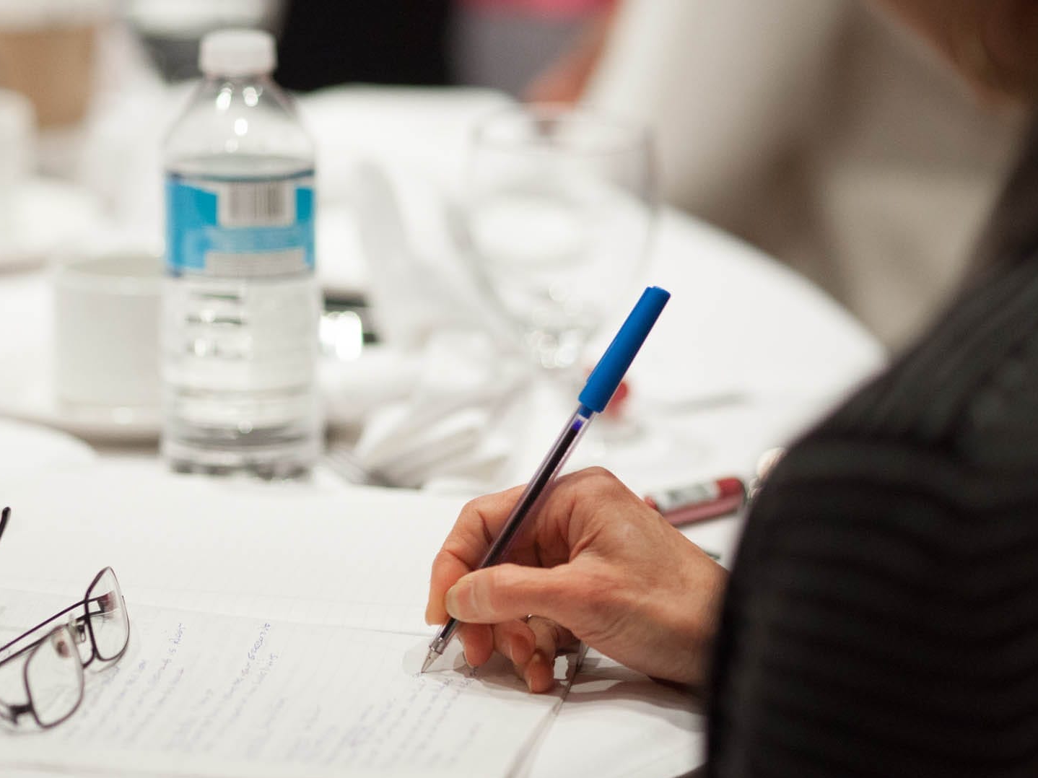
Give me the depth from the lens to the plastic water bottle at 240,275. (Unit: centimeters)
98.1

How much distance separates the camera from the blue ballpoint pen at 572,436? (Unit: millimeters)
818

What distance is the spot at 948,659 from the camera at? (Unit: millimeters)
639

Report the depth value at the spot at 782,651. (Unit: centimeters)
65.4

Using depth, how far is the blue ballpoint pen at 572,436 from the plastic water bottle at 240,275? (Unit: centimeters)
21.6

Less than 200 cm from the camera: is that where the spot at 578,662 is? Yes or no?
yes

